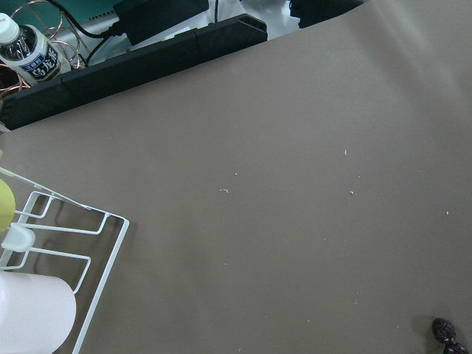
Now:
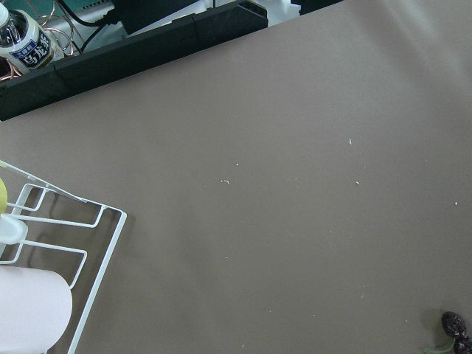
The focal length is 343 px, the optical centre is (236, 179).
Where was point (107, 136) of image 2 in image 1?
[111, 145]
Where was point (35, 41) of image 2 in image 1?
[43, 55]
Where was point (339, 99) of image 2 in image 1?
[335, 111]
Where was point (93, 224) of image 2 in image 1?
[97, 231]
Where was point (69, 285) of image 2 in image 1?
[73, 290]
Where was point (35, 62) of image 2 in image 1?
[43, 74]
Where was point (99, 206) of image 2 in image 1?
[103, 213]
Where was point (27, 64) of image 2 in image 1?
[36, 76]
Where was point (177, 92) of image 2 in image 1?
[178, 103]
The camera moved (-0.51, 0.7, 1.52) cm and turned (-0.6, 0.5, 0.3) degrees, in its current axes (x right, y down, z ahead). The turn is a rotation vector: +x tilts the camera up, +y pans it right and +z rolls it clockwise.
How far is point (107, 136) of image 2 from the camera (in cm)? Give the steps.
Same point in image 1: (111, 145)
Lens distortion: small
With the camera's turn undone = (111, 145) rotated by (0.6, -0.5, -0.3) degrees = (107, 142)
Parallax in y = 142 - 136 = 6 px, too small to triangulate
Estimated depth: about 45.2 cm
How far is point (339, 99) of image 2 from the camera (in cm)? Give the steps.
Same point in image 1: (335, 111)
Lens distortion: small
With the camera's turn undone = (335, 111) rotated by (0.6, -0.5, -0.3) degrees = (332, 107)
Parallax in y = 107 - 99 = 8 px, too small to triangulate
Estimated depth: about 45.6 cm
